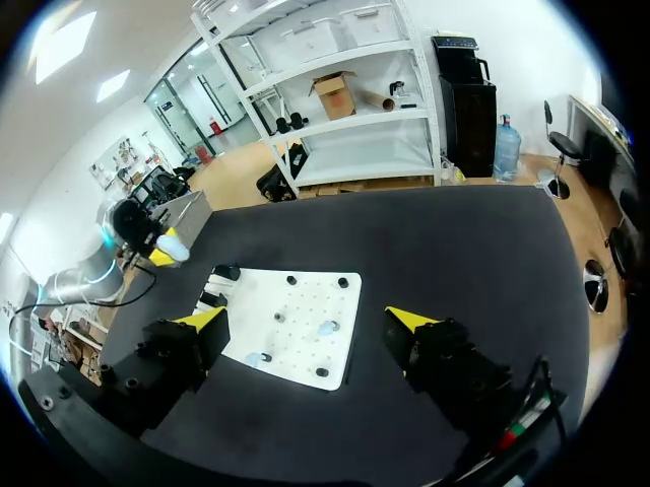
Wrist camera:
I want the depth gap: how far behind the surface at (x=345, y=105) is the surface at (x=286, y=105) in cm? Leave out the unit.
46.4

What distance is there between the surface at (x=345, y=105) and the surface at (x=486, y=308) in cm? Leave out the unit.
127.8

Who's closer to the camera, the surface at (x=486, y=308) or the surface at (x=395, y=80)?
surface at (x=486, y=308)

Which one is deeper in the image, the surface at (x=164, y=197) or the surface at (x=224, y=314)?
surface at (x=164, y=197)

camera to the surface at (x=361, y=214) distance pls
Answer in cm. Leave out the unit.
36.7

